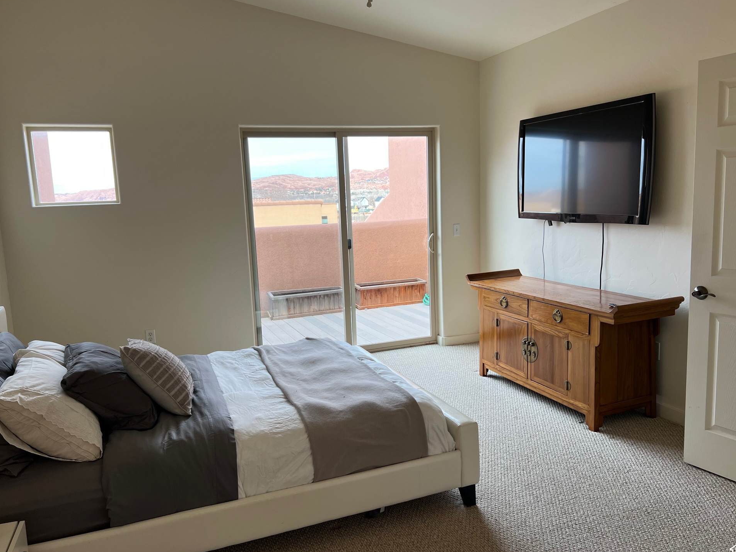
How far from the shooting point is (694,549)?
7.06ft

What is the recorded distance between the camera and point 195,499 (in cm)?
204

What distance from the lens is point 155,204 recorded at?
13.2ft

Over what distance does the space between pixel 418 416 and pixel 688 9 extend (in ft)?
9.11

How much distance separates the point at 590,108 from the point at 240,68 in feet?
8.64

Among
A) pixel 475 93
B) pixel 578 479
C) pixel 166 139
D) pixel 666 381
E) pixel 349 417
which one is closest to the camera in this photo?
pixel 349 417

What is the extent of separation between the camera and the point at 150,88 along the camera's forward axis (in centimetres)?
391

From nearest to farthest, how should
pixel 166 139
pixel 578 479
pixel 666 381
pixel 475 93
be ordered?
pixel 578 479
pixel 666 381
pixel 166 139
pixel 475 93

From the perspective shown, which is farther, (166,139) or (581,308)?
(166,139)

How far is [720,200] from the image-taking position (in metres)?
2.55

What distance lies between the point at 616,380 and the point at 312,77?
10.6ft

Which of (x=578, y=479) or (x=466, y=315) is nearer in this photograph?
(x=578, y=479)

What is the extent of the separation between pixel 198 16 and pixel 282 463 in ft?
11.3

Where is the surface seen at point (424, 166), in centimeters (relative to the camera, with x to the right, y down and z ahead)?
(54, -104, 499)

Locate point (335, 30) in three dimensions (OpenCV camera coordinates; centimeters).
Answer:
(-27, -205, 437)

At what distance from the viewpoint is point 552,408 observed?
3624mm

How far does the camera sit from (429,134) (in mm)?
4925

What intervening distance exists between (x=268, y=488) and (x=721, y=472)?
225cm

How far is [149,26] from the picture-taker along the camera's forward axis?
3.86 metres

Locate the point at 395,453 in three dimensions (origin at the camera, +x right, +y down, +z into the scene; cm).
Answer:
(12, 79, 232)

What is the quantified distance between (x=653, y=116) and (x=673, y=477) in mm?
2075

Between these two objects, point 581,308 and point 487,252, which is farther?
point 487,252

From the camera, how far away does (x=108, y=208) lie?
12.8ft
